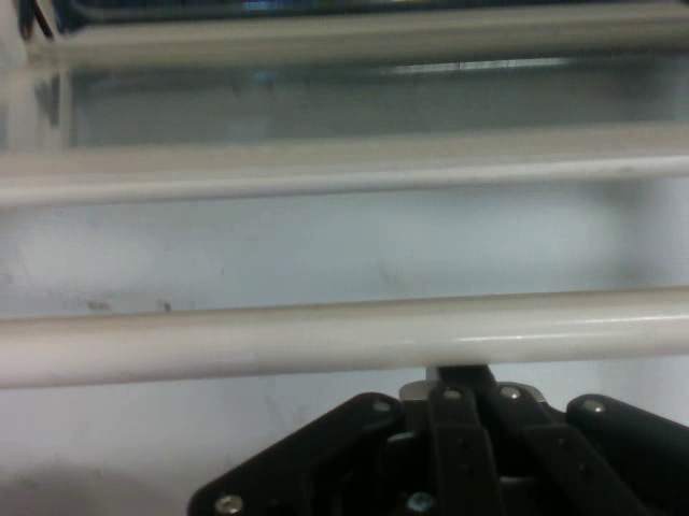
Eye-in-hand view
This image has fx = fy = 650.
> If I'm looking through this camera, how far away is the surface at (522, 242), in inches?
About 13.9 inches from the camera.
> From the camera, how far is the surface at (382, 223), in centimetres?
Its depth is about 35.1 centimetres.
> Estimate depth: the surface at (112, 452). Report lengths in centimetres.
Its depth is about 31.4 centimetres.
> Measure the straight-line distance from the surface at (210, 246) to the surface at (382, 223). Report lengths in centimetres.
About 9.3 centimetres.
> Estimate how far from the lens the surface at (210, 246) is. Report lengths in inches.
I'd say 13.6 inches.
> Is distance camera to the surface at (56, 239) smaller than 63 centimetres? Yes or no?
yes
